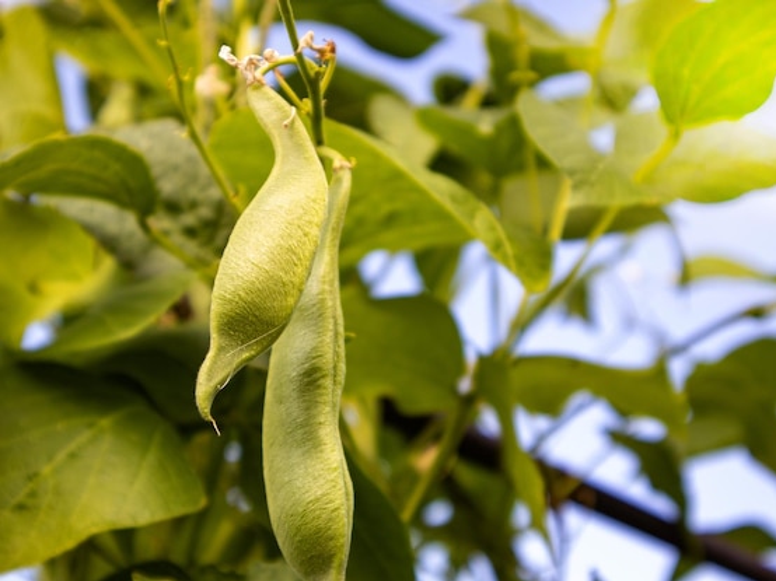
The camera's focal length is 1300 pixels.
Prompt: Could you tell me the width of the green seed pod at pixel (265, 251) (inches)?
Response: 0.8

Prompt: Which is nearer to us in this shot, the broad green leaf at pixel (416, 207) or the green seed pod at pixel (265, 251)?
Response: green seed pod

